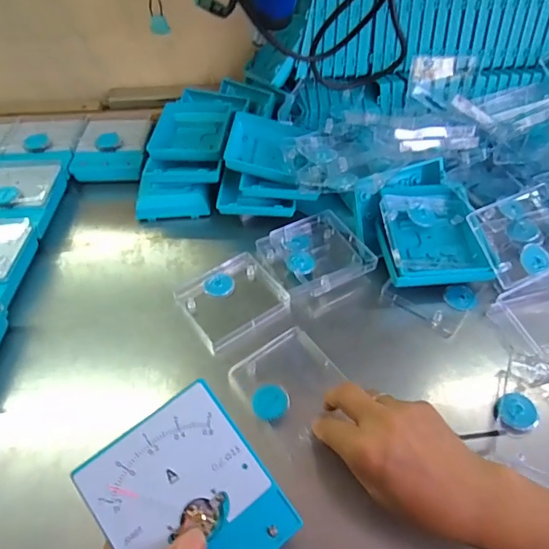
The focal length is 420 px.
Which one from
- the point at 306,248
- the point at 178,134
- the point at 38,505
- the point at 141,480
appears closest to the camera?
the point at 141,480

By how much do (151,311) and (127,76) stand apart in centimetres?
41.3

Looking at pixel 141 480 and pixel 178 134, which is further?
pixel 178 134

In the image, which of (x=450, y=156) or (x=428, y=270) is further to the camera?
(x=450, y=156)

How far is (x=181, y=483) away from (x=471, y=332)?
1.040 feet

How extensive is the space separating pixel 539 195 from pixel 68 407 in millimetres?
542

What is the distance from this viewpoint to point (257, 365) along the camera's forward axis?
16.06 inches

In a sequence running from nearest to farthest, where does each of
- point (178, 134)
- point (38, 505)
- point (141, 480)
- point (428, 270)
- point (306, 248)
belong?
point (141, 480)
point (38, 505)
point (428, 270)
point (306, 248)
point (178, 134)

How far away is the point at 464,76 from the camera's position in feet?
1.77

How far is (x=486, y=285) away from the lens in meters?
0.46

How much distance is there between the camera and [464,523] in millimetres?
263

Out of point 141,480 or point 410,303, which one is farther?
point 410,303

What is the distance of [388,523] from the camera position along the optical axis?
0.34 metres

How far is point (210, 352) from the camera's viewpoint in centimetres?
42.9

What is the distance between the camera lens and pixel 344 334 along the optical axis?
442mm

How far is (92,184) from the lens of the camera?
608mm

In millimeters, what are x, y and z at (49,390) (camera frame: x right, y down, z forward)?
(-213, 110, 401)

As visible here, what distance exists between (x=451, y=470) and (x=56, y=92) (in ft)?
2.38

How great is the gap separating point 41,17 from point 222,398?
1.914 feet

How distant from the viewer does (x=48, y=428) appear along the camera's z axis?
14.87 inches

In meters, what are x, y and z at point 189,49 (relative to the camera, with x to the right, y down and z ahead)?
(-0.130, -0.346, 0.651)

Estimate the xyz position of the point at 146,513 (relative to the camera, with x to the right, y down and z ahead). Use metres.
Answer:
(-0.077, 0.144, 0.255)

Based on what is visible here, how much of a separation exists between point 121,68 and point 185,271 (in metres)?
0.37
